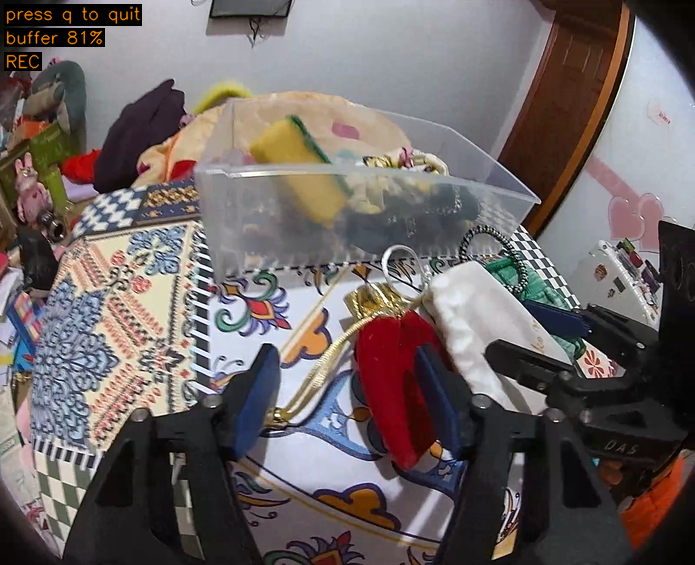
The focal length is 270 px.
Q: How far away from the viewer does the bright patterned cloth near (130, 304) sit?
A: ~126 millimeters.
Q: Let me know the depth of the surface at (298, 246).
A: ~155 millimeters.
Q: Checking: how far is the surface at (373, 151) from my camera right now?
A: ~273 millimeters.
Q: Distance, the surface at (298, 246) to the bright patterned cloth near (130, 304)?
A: ~116 millimeters.
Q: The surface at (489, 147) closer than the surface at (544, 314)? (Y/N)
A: N.
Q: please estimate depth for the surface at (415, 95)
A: ~1398 millimeters.
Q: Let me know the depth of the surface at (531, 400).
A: ~109 millimeters.
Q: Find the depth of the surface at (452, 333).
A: ~135 millimeters.
